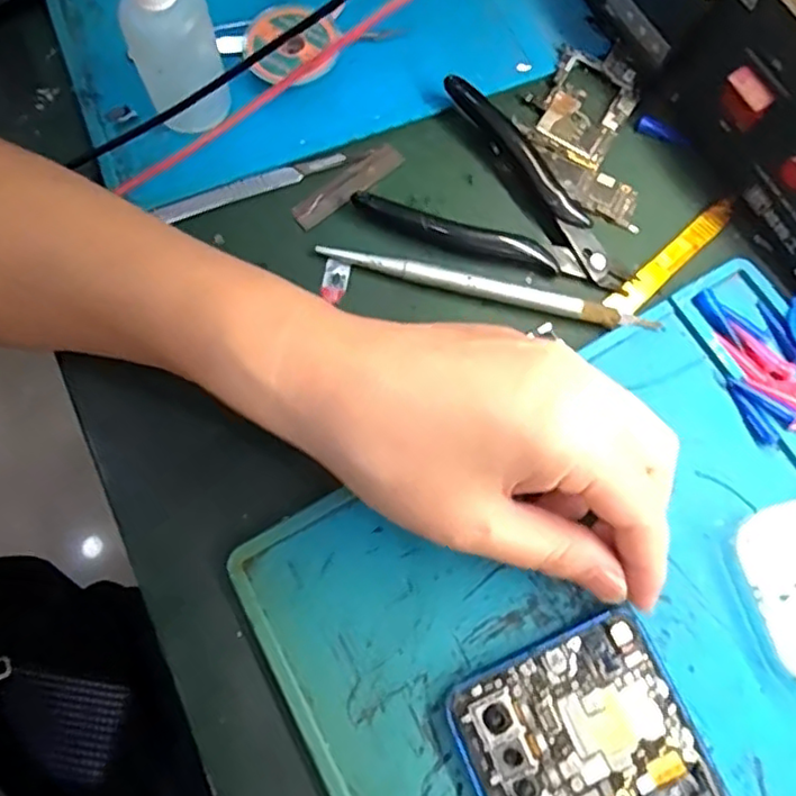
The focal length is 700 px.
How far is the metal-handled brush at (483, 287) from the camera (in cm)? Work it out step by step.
Edge pixels: (316, 248), (653, 326)
Physical span across the view ≈ 14.5 cm
Apparent span = sqrt((653 - 316)^2 + (326 - 248)^2) = 346 px
Depth = focal length * physical span / apparent span = 700 * 14.5 / 346 = 29.3 cm
